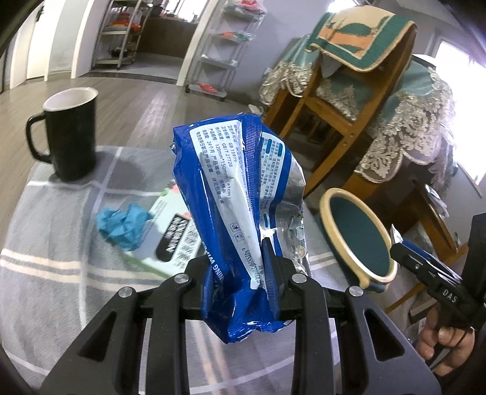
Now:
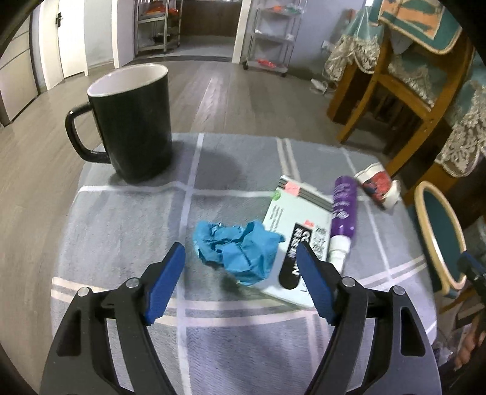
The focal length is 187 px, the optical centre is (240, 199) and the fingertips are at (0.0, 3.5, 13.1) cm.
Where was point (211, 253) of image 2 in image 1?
[103, 225]
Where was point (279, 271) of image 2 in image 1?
[156, 247]
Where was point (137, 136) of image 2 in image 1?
[71, 144]
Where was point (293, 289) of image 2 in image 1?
[167, 262]
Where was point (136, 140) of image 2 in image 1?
[70, 147]
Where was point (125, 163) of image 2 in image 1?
[62, 165]
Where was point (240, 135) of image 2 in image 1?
[152, 150]
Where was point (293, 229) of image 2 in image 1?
[173, 218]
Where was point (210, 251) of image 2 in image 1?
[103, 224]
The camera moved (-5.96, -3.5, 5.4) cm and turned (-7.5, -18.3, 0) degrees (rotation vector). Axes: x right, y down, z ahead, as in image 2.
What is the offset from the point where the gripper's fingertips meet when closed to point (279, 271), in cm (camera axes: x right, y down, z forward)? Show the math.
Match in image 1: (156, 247)
Lens distortion: too large to triangulate
Depth ≈ 14.6 cm
Right of the camera ≈ 3.2 cm
Down from the camera ≈ 6.0 cm
From the fingertips = (right, down, depth) - fingertips = (3.2, 6.0, 14.6) - (0.0, 3.5, 13.1) = (3.2, 2.5, 1.5) cm
Between the fingers? no
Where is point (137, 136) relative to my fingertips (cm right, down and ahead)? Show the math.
Match in image 1: (71, 144)
Lens distortion: too large to triangulate
Depth ≈ 14.6 cm
Right of the camera ≈ -9.5 cm
Down from the camera ≈ -5.7 cm
From the fingertips = (right, down, depth) - fingertips = (-9.5, -5.7, 14.6) - (0.0, 3.5, 13.1) = (-9.5, -9.2, 1.5) cm
Between the fingers? no
